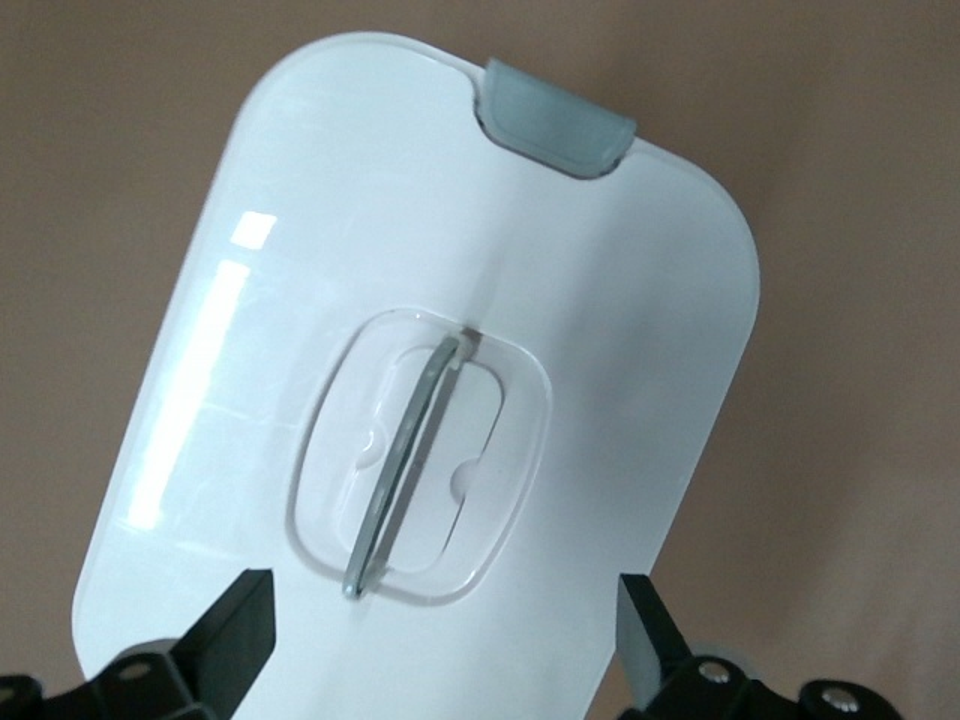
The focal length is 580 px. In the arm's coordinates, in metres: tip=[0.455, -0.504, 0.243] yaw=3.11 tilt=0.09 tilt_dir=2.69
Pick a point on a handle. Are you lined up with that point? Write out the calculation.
Handle: at (396, 464)
Spot straight below the gripper: (443, 478)
Gap right in the picture ≈ -0.020 m
Gap up in the picture ≈ 0.008 m
Picture right, in the arm's axes = (cos(yaw), sin(yaw)) = (cos(3.11), sin(3.11)) = (-1.000, 0.032)
Picture up, in the arm's axes = (-sin(yaw), cos(yaw)) = (-0.032, -1.000)
Move = gap right × picture right + gap up × picture up = -0.020 × (-1.000, 0.032) + 0.008 × (-0.032, -1.000) = (0.020, -0.009) m
Goal = tip + move = (0.455, -0.504) + (0.020, -0.009) = (0.475, -0.513) m
Length of the move = √(0.020² + (-0.009)²) = 0.022 m
Lined up (within 0.02 m)? 0.022 ≥ 0.02, so no
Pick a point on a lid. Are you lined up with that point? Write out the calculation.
Lid: at (600, 329)
Spot straight below the gripper: (443, 478)
Gap right in the picture ≈ 0.073 m
Gap up in the picture ≈ 0.064 m
Picture right, in the arm's axes = (cos(yaw), sin(yaw)) = (cos(3.11), sin(3.11)) = (-1.000, 0.032)
Picture up, in the arm's axes = (-sin(yaw), cos(yaw)) = (-0.032, -1.000)
Move = gap right × picture right + gap up × picture up = 0.073 × (-1.000, 0.032) + 0.064 × (-0.032, -1.000) = (-0.075, -0.062) m
Goal = tip + move = (0.455, -0.504) + (-0.075, -0.062) = (0.380, -0.566) m
Length of the move = √((-0.075)² + (-0.062)²) = 0.097 m
Lined up (within 0.02 m)? 0.097 ≥ 0.02, so no
